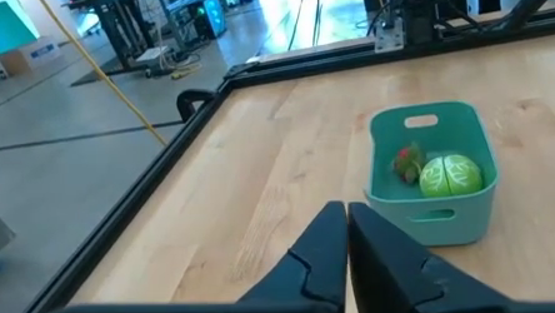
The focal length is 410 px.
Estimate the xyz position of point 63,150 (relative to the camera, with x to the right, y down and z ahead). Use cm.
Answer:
(-160.1, -4.3, 316.4)

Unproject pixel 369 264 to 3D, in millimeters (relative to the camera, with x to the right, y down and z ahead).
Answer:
(19, 22, 80)

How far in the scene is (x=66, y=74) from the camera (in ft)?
17.668

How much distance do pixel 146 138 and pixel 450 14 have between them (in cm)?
257.1

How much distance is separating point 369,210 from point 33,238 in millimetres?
2482

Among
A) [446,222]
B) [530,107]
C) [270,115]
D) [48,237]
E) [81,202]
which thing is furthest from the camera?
[81,202]

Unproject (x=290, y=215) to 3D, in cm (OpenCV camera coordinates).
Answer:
(1.4, 6.0, 41.4)

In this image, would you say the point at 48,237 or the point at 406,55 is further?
the point at 48,237

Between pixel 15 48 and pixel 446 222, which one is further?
pixel 15 48

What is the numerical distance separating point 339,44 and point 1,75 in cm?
662.6

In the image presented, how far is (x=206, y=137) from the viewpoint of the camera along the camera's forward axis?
63.6cm

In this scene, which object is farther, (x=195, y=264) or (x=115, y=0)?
(x=115, y=0)

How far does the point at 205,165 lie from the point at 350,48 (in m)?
0.368

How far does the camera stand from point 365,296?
0.085 meters

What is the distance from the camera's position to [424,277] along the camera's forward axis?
0.064 meters

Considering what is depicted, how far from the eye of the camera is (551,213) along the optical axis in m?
0.314

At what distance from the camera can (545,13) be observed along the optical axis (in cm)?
63.3

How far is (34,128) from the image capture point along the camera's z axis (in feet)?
12.710

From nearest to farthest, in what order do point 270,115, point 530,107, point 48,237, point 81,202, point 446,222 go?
point 446,222 < point 530,107 < point 270,115 < point 48,237 < point 81,202

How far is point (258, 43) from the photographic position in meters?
3.893

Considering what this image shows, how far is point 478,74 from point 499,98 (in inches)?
3.42

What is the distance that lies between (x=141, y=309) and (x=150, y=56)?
15.027 ft

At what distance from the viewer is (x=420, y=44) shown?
0.671m
